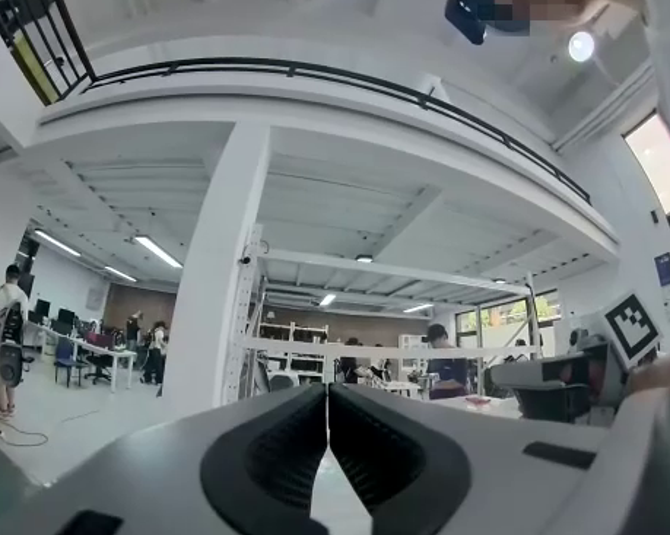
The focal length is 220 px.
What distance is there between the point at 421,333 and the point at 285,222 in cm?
380.5

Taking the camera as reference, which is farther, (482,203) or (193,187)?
(193,187)

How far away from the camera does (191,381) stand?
0.68 metres

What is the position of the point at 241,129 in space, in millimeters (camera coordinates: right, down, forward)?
(-534, -818, 1113)

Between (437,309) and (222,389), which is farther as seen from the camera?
(437,309)

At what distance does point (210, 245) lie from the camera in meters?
0.86

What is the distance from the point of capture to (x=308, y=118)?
4.068 feet

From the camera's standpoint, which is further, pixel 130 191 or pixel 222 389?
pixel 130 191

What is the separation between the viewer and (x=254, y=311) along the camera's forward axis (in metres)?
1.35

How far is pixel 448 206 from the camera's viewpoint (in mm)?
2209

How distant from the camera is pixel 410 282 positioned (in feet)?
4.52

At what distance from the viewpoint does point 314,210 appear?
2449 mm

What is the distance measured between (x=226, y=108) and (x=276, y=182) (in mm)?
899

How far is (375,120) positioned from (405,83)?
2660 millimetres

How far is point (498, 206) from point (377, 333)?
3415mm

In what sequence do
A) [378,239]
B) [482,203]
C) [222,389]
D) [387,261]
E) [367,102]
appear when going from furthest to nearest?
[387,261] → [378,239] → [482,203] → [367,102] → [222,389]

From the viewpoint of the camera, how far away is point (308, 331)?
4.42m

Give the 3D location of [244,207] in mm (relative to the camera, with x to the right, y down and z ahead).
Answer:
(-415, -280, 956)

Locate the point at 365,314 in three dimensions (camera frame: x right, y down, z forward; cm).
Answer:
(61.4, 92.8, 430.8)

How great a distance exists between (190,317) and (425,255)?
3366mm

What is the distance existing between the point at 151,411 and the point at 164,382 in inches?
123.00

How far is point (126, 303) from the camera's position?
361.6cm

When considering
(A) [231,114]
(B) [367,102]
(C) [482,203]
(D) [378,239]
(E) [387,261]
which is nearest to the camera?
(A) [231,114]
